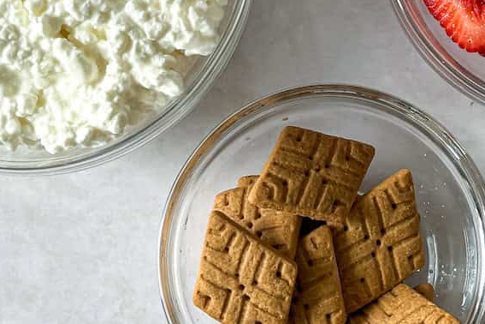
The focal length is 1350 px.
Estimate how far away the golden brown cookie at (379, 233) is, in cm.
41.4
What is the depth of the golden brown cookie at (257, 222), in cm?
41.1
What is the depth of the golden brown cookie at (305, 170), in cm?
40.8
